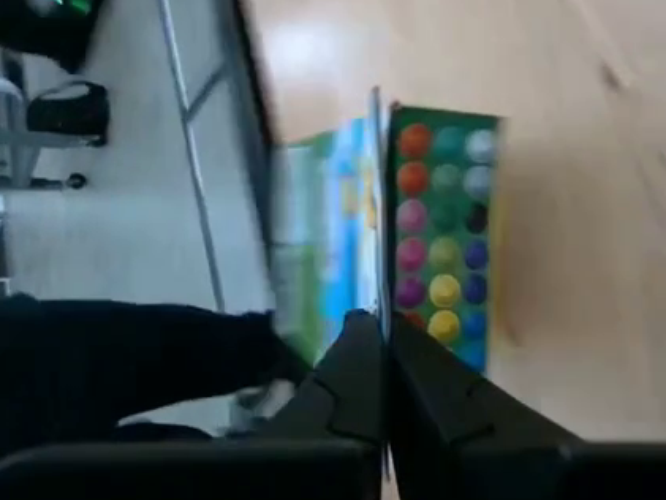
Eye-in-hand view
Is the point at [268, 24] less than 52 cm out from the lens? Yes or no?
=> Yes
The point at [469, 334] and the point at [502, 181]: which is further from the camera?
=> The point at [502, 181]
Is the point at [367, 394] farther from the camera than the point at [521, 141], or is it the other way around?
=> The point at [521, 141]
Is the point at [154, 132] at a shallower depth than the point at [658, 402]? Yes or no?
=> No
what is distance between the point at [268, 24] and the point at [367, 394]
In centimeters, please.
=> Roughly 22.0 cm
